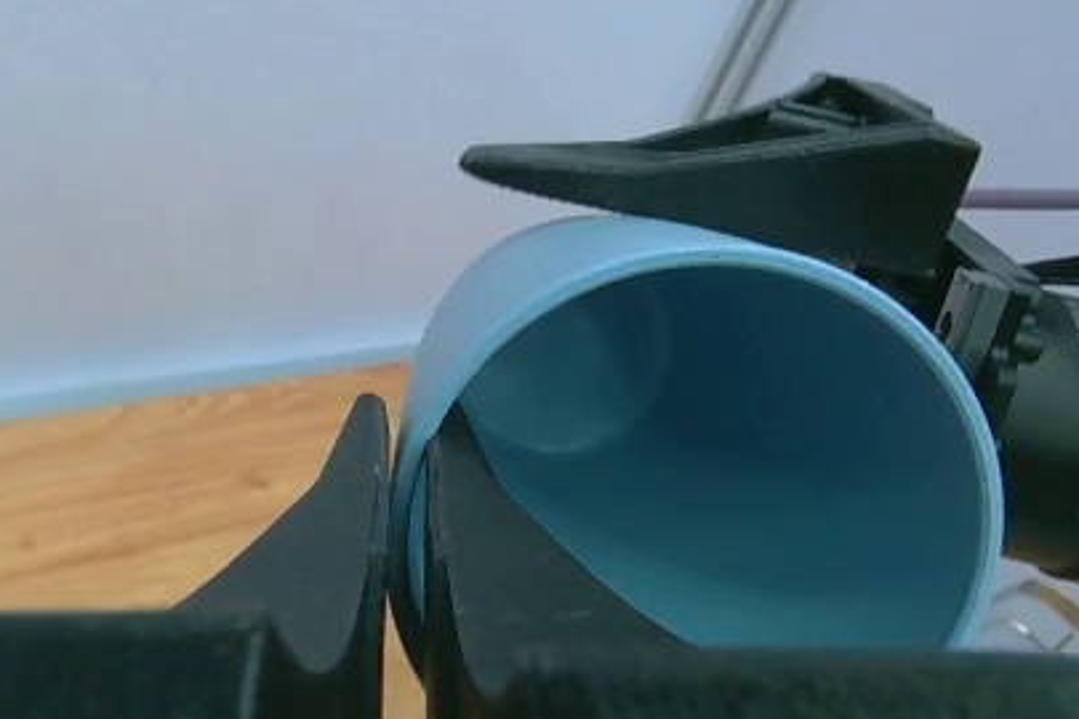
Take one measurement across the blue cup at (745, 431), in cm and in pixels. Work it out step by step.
Physical size ≈ 7.2 cm
Edge pixels: (397, 444), (988, 423)
Size in the image = √((988 - 397)² + (444 - 423)²) = 591 px
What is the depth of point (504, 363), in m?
0.195
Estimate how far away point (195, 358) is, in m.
0.741
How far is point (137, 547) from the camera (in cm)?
59.4
